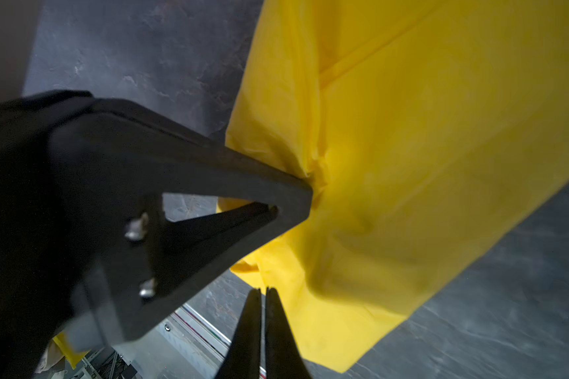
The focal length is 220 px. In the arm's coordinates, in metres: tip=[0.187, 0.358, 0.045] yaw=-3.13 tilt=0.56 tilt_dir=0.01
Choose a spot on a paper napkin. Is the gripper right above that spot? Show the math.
Paper napkin: pixel (422, 155)
Spot straight below the gripper: (286, 257)
Offset right in the image: about 0.042 m
Offset up in the image: about 0.062 m
Image right, in the arm's axes = (cos(yaw), sin(yaw)) = (cos(-3.13), sin(-3.13)) = (-1.000, -0.012)
Image up, in the arm's axes = (-sin(yaw), cos(yaw)) = (0.012, -1.000)
Move = offset right * image right + offset up * image up = 0.042 * (-1.000, -0.012) + 0.062 * (0.012, -1.000) = (-0.041, -0.063) m
Target = tip + move = (0.187, 0.358) + (-0.041, -0.063) = (0.146, 0.295) m
Length of the move = sqrt((-0.041)^2 + (-0.063)^2) = 0.075 m
Lined up (within 0.02 m)? 0.075 >= 0.02, so no
